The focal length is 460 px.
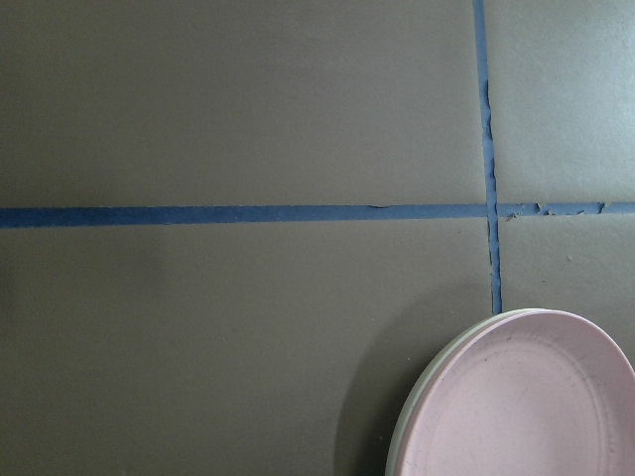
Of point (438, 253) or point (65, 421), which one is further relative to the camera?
point (438, 253)

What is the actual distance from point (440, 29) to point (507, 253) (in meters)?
0.17

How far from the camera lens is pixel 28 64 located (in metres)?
0.23

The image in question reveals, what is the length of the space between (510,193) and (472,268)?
6.8 centimetres

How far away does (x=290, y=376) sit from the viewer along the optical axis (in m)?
0.28

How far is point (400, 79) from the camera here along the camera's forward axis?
31.9cm

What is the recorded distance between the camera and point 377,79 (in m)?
0.31

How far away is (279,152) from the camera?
0.28m

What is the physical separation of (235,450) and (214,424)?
0.02 m

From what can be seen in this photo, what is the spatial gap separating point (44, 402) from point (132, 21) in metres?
0.21

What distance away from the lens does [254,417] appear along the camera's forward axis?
0.27 metres

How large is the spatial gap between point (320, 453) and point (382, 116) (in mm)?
222

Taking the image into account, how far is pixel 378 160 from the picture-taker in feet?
1.02

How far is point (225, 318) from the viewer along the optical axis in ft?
0.88

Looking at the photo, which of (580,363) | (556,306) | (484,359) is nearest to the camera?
(484,359)

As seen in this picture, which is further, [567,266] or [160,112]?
[567,266]

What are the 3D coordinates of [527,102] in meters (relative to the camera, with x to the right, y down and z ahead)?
(0.166, -0.110, 0.365)

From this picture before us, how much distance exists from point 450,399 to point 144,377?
0.19m

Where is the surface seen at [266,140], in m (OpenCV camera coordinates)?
(-0.031, -0.061, 0.280)

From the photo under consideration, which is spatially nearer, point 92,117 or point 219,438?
point 92,117

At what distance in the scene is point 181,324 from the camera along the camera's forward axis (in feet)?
0.84

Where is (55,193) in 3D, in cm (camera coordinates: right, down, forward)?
(-13.4, -2.4, 23.5)

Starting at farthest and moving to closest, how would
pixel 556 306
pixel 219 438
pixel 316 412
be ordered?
pixel 556 306
pixel 316 412
pixel 219 438
